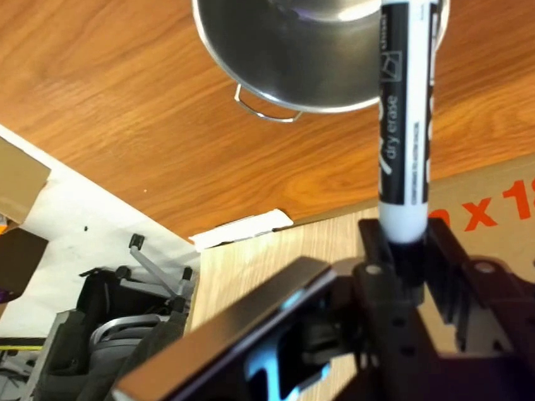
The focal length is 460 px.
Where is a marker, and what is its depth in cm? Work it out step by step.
Pixel: (410, 211)
Edges: (379, 105), (432, 106)
Apparent span = √((432 − 379)² + (106 − 105)²) = 53 px
Physical span ≈ 1.7 cm
Distance from the camera = focal length × physical span / apparent span = 460 × 1.7 / 53 = 14.8 cm
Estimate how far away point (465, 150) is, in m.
0.32
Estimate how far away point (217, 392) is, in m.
0.09
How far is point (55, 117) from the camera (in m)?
0.33
